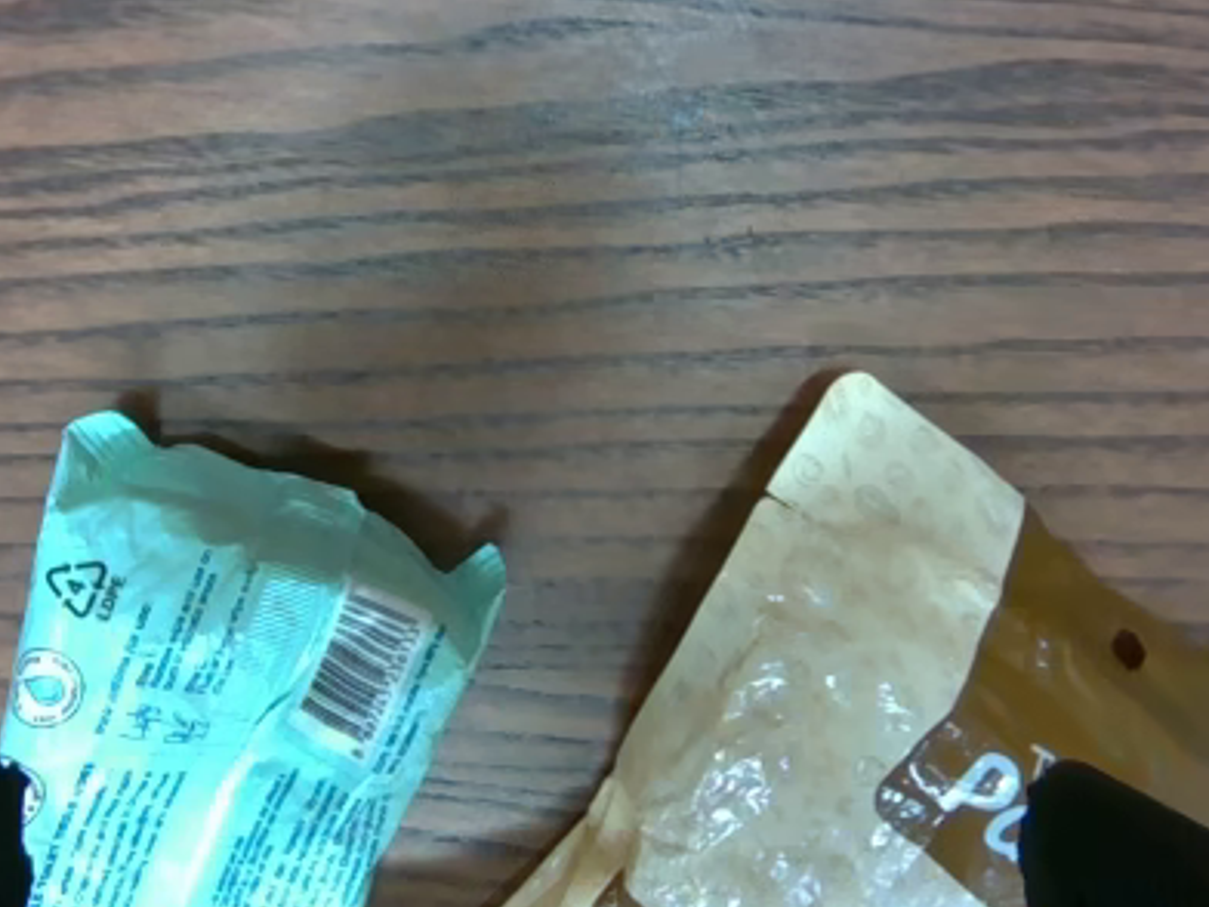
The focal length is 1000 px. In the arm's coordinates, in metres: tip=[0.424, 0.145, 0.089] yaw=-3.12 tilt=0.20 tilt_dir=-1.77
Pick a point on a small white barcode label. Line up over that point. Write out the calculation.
Small white barcode label: at (380, 627)
Going straight down, the gripper lands at: (525, 515)
Gap right in the picture ≈ -0.024 m
Gap up in the picture ≈ -0.013 m
Picture right, in the arm's axes = (cos(yaw), sin(yaw)) = (cos(-3.12), sin(-3.12)) = (-1.000, -0.022)
Picture up, in the arm's axes = (-sin(yaw), cos(yaw)) = (0.022, -1.000)
Move = gap right × picture right + gap up × picture up = -0.024 × (-1.000, -0.022) + (-0.013) × (0.022, -1.000) = (0.024, 0.014) m
New position = tip + move = (0.424, 0.145) + (0.024, 0.014) = (0.448, 0.159) m
Distance to move = √(0.024² + 0.014²) = 0.028 m
Already lined up (within 0.02 m)? 0.028 ≥ 0.02, so no
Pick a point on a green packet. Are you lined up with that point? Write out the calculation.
Green packet: at (251, 633)
Going straight down, the gripper lands at: (525, 515)
Gap right in the picture ≈ -0.046 m
Gap up in the picture ≈ -0.014 m
Picture right, in the arm's axes = (cos(yaw), sin(yaw)) = (cos(-3.12), sin(-3.12)) = (-1.000, -0.022)
Picture up, in the arm's axes = (-sin(yaw), cos(yaw)) = (0.022, -1.000)
Move = gap right × picture right + gap up × picture up = -0.046 × (-1.000, -0.022) + (-0.014) × (0.022, -1.000) = (0.046, 0.015) m
New position = tip + move = (0.424, 0.145) + (0.046, 0.015) = (0.470, 0.160) m
Distance to move = √(0.046² + 0.015²) = 0.048 m
Lined up (within 0.02 m)? 0.048 ≥ 0.02, so no
